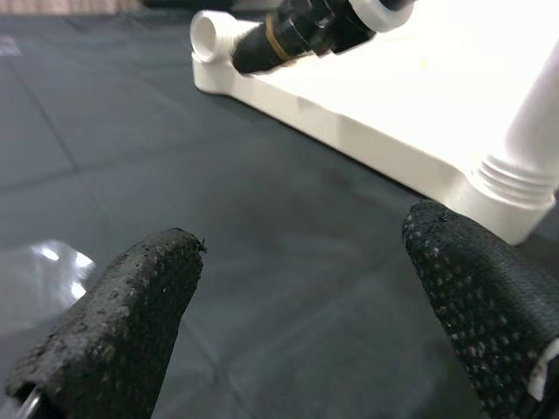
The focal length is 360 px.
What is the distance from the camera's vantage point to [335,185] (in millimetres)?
302

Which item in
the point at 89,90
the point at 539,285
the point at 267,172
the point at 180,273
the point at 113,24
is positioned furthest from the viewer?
the point at 113,24

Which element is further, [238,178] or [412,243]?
[238,178]

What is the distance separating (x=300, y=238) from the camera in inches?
9.61

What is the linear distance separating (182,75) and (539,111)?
39.2cm

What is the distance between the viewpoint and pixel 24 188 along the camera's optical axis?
249 millimetres

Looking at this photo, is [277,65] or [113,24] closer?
[277,65]

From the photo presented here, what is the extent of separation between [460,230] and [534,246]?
240 mm

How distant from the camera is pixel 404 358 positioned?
0.180 metres

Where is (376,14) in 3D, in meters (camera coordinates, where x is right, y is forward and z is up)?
(0.052, 0.193, 0.107)

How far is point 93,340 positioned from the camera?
0.057 metres

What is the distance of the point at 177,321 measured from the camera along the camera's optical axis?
83 mm

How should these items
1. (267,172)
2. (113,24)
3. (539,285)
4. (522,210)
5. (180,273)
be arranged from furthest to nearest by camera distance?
(113,24) > (267,172) > (522,210) > (180,273) > (539,285)

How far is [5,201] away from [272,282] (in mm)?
188

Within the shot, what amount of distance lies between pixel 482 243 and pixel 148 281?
7.0 cm

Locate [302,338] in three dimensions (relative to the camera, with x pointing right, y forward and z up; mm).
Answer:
(11, 183, -67)

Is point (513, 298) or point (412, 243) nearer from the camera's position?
point (513, 298)

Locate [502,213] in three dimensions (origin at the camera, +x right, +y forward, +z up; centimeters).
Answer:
(15.7, 24.9, -0.3)

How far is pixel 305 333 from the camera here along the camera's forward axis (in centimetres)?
18.5

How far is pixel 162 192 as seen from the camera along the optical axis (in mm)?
266

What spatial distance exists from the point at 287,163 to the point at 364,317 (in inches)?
6.46

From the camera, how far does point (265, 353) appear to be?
174mm

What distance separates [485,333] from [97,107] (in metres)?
0.393
